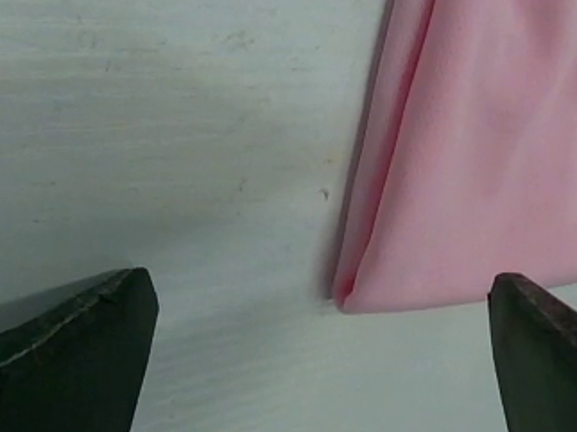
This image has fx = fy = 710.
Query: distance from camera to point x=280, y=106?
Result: around 155 mm
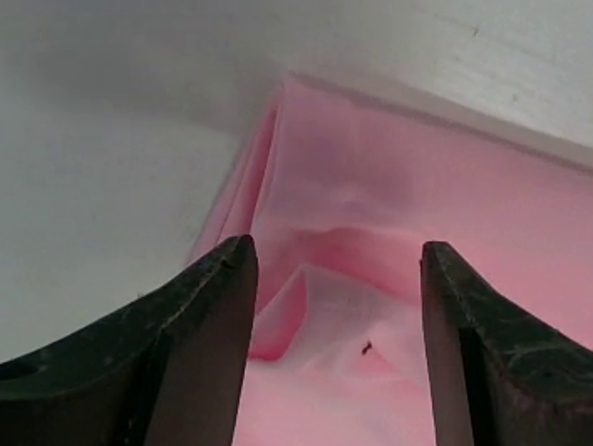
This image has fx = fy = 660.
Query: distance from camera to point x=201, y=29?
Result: around 164 mm
